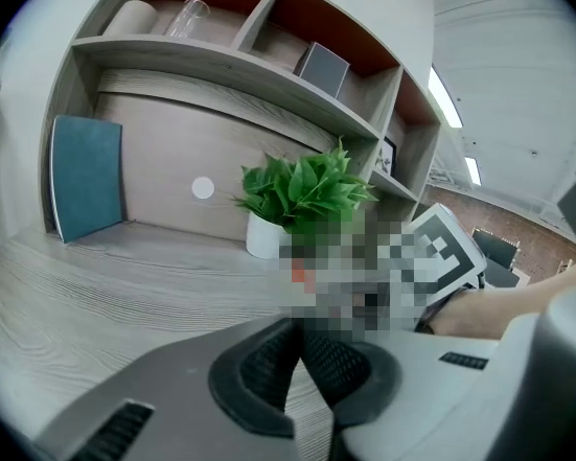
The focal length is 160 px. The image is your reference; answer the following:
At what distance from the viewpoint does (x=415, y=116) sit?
35.2 centimetres

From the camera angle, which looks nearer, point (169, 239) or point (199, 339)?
point (199, 339)

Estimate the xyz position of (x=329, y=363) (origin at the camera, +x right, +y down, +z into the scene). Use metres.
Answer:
(0.022, 0.073, 0.069)

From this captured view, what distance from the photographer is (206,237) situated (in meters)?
0.355

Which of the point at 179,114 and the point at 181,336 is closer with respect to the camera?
the point at 181,336

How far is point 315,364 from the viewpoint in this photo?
0.080m

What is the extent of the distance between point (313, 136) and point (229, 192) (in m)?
0.237

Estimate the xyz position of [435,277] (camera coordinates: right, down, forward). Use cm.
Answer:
(10.8, 3.5, 8.7)

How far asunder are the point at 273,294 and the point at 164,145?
36.9 cm

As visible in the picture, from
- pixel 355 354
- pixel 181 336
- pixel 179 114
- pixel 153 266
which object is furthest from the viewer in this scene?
pixel 179 114

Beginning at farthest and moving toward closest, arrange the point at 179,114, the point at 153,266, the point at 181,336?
the point at 179,114 > the point at 153,266 > the point at 181,336

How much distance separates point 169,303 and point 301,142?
39.2cm

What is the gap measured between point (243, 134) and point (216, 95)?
3.83 inches

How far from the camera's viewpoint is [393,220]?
45.8cm

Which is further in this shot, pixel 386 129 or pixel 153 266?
pixel 386 129

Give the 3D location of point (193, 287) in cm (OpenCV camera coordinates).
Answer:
(-14.0, 8.5, 20.9)

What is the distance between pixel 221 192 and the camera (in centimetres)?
34.6

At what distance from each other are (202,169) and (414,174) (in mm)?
600

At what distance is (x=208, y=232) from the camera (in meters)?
0.368

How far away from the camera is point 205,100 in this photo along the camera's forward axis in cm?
24.1

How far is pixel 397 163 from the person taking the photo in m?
0.458

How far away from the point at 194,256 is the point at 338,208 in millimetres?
279

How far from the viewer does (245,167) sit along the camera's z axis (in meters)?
0.340
